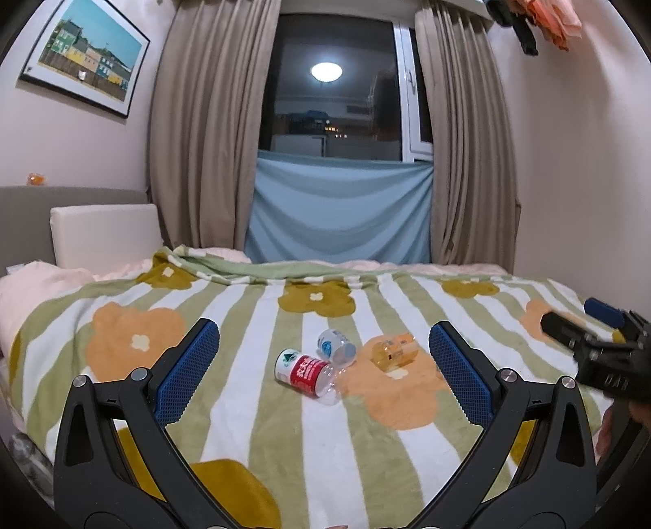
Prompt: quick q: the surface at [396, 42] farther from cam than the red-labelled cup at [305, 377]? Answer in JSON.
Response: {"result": true}

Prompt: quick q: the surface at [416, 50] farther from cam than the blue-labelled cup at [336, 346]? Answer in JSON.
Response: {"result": true}

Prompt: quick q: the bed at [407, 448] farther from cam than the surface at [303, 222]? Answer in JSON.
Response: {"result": false}

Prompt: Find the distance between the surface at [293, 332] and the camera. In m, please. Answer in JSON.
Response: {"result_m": 0.605}

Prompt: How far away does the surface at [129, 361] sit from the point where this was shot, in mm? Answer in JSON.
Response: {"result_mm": 339}

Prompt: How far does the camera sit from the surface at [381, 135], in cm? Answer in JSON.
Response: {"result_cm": 142.8}

